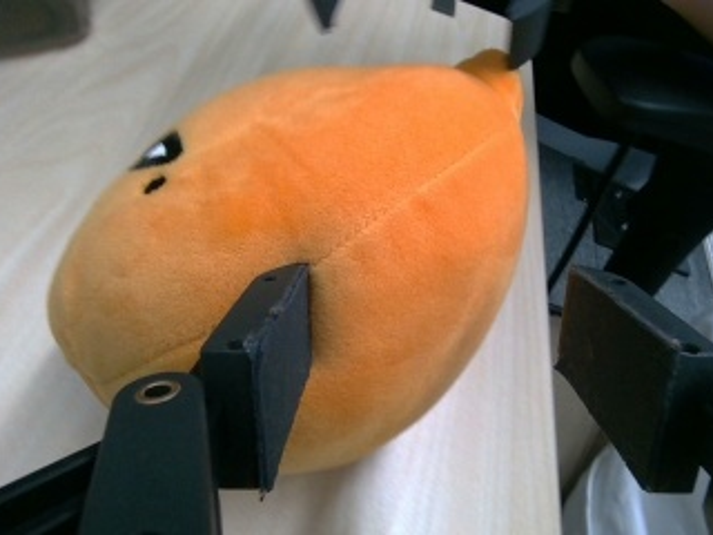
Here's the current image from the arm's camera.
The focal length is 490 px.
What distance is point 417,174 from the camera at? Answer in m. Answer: About 0.117 metres.
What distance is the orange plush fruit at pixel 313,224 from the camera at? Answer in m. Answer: About 0.098 metres.
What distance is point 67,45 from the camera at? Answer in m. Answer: About 0.270 metres.
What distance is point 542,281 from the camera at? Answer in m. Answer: About 0.249 metres.
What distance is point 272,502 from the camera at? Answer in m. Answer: About 0.162 metres.
